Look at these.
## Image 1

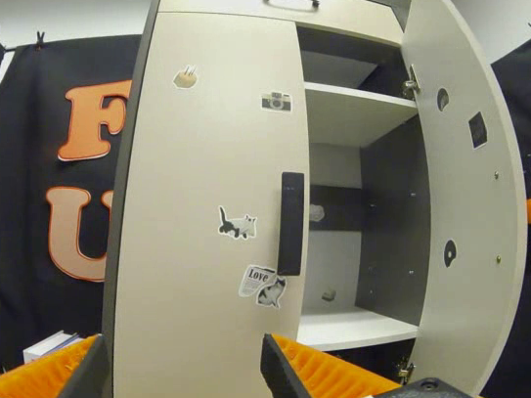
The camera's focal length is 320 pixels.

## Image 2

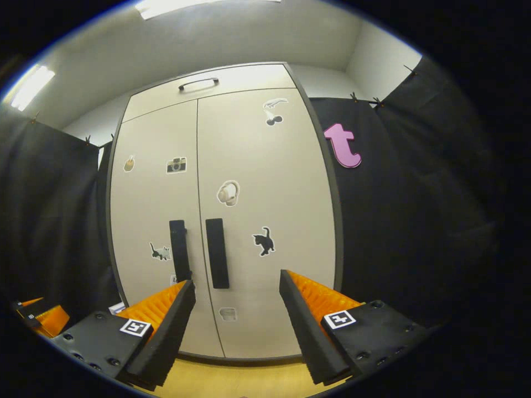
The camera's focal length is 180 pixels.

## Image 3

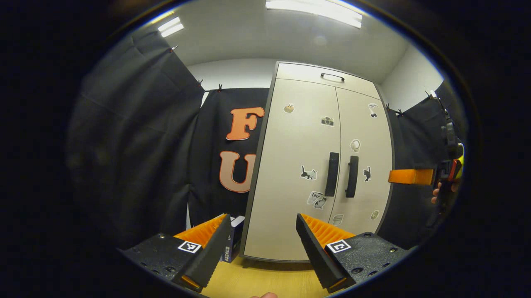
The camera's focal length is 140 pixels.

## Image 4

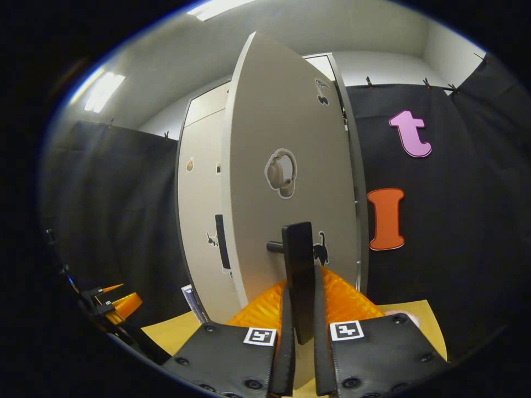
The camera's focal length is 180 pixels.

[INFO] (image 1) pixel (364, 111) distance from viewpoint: 0.568 m
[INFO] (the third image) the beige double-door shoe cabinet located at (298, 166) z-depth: 0.401 m
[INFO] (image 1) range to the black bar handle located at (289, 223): 0.394 m
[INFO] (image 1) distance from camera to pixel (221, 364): 0.395 m
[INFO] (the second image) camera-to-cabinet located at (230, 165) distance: 0.346 m
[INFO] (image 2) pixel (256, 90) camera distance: 0.381 m
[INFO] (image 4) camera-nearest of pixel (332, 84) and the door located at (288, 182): the door located at (288, 182)
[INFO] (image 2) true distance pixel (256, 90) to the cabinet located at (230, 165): 0.252 m
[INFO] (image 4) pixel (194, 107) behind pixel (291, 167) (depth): 0.383 m
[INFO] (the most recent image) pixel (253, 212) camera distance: 0.135 m
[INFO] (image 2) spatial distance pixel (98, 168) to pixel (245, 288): 1.385 m
